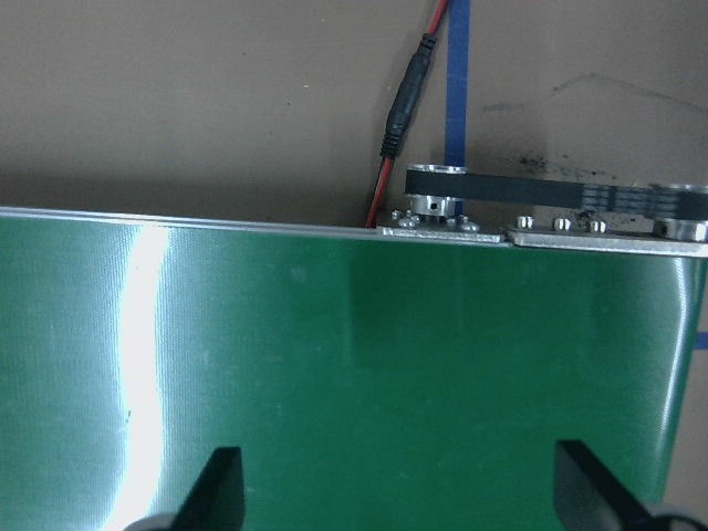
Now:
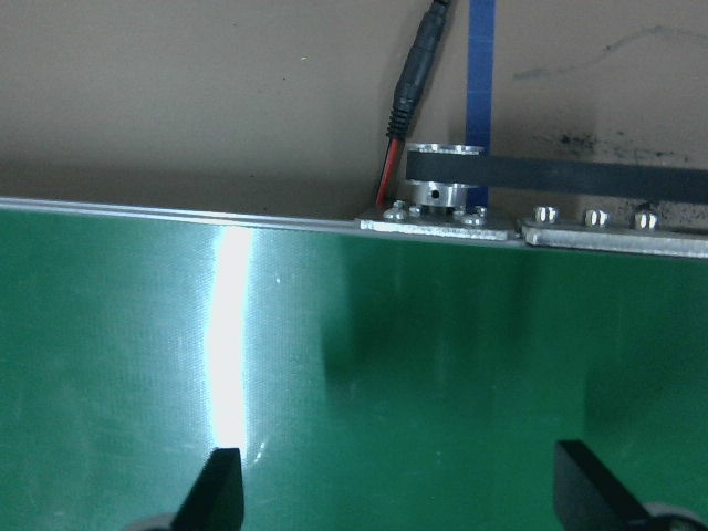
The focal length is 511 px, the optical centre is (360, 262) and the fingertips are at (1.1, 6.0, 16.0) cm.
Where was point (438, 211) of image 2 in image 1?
[433, 220]
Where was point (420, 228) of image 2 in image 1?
[432, 233]
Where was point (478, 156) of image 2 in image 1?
[465, 175]
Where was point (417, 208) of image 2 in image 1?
[417, 217]
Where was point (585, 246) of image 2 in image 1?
[559, 246]
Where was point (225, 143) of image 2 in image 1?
[232, 158]
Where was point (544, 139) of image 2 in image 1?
[507, 160]
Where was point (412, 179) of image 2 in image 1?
[410, 193]
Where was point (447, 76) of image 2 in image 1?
[429, 107]
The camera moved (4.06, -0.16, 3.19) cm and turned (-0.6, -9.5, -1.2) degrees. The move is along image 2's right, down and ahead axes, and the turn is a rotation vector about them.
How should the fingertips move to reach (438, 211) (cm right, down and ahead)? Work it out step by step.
Match in image 1: (433, 220)
Lens distortion: small
Corrected for the turn = (433, 220) rotated by (0.6, 9.5, 1.2) degrees = (523, 215)
Parallax in x = 523 − 438 = 85 px
Pixels from centre = 523 − 360 = 163 px
Depth = (focal length × move right − pixels from centre × move ahead) ÷ parallax = (511 × 4.06 − 163 × 3.19) ÷ 85 = (2074.66 − 519.97) ÷ 85 = 1554.69 ÷ 85 = 18.3 cm
Right of the camera = (x − centre x) × depth ÷ focal length = (438 − 360) × 18.3 ÷ 511 = 2.8 cm
Down from the camera = (y − centre y) × depth ÷ focal length = (211 − 262) × 18.3 ÷ 511 = -1.8 cm
From the fingertips = (right, down, depth) − fingertips = (2.8, -1.8, 18.3) − (1.1, 6.0, 16.0) = (1.7, -7.8, 2.3) cm
If I closed now, would that point be between the fingertips? no
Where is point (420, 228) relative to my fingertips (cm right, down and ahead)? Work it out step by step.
Match in image 1: (432, 233)
Lens distortion: small
Corrected for the turn = (432, 233) rotated by (0.6, 9.5, 1.2) degrees = (522, 229)
Parallax in x = 522 − 420 = 102 px
Pixels from centre = 522 − 360 = 162 px
Depth = (focal length × move right − pixels from centre × move ahead) ÷ parallax = (511 × 4.06 − 162 × 3.19) ÷ 102 = (2074.66 − 516.78) ÷ 102 = 1557.88 ÷ 102 = 15.3 cm
Right of the camera = (x − centre x) × depth ÷ focal length = (420 − 360) × 15.3 ÷ 511 = 1.8 cm
Down from the camera = (y − centre y) × depth ÷ focal length = (228 − 262) × 15.3 ÷ 511 = -1.0 cm
From the fingertips = (right, down, depth) − fingertips = (1.8, -1.0, 15.3) − (1.1, 6.0, 16.0) = (0.7, -7.0, -0.7) cm
If I closed now, would that point be between the fingertips? no
